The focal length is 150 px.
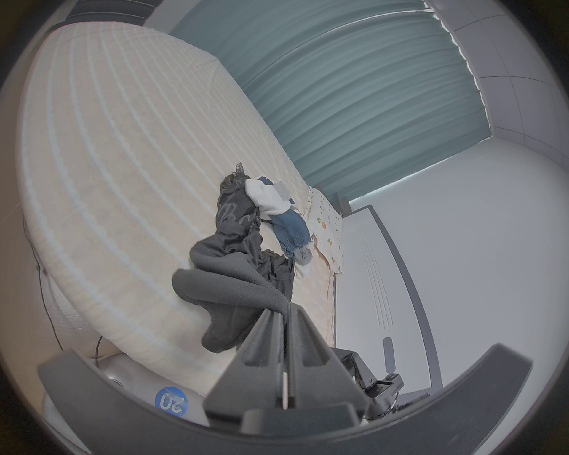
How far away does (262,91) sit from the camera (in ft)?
4.058

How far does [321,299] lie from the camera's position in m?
0.730

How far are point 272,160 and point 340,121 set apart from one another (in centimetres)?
94.0

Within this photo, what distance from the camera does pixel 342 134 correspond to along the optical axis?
4.376ft

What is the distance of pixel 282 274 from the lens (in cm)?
49.2

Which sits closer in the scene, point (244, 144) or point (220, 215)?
point (220, 215)

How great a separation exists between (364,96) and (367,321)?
1777 millimetres

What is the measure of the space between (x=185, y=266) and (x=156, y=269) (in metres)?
0.060

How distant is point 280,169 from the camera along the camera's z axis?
94.7cm

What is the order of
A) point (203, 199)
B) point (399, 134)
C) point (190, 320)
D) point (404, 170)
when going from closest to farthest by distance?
point (190, 320) < point (203, 199) < point (399, 134) < point (404, 170)

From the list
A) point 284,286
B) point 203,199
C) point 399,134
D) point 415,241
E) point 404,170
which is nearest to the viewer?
point 203,199

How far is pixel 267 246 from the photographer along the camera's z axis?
21.03 inches

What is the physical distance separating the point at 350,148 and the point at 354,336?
158.3 centimetres

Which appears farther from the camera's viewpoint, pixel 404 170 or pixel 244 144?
pixel 404 170

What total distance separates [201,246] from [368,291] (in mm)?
813

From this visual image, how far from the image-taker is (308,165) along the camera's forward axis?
1589 millimetres

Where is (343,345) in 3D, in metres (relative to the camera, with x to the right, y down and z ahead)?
(0.272, 0.540, 0.570)

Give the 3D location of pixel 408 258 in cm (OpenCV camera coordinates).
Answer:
(71.2, 17.9, 72.1)

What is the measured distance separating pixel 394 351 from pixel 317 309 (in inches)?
15.04

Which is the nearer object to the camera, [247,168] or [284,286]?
[284,286]

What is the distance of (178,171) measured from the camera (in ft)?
1.084

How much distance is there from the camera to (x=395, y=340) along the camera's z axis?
1.482ft

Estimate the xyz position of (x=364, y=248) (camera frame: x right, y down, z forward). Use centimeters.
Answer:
(55.5, 14.6, 97.5)
